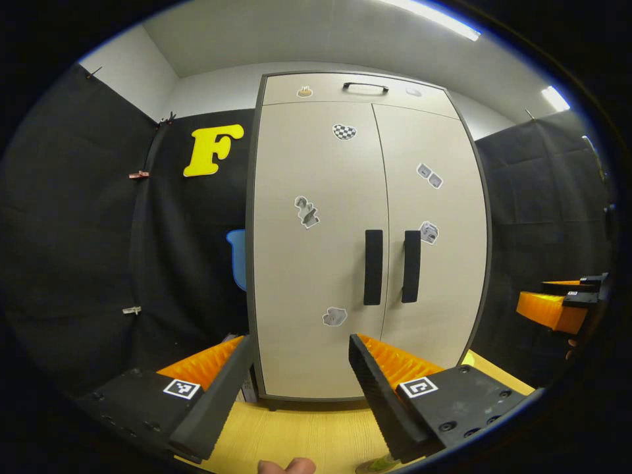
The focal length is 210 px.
depth reading for the dark vertical handle located at (x=374, y=266) ... 31 cm
the surface at (x=216, y=374) distance to camera ... 8 cm
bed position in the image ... no bed in this image
